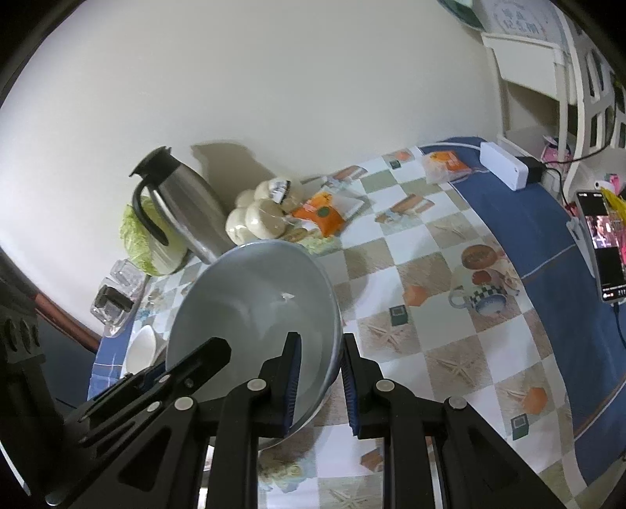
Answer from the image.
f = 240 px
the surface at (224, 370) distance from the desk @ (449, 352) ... 21.8 cm
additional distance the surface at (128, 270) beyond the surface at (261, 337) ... 43.1 cm
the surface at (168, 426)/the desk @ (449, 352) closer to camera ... The surface at (168, 426)
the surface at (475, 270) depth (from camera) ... 25.4 cm
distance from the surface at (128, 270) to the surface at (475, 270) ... 85.2 cm
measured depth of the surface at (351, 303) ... 30.6 cm
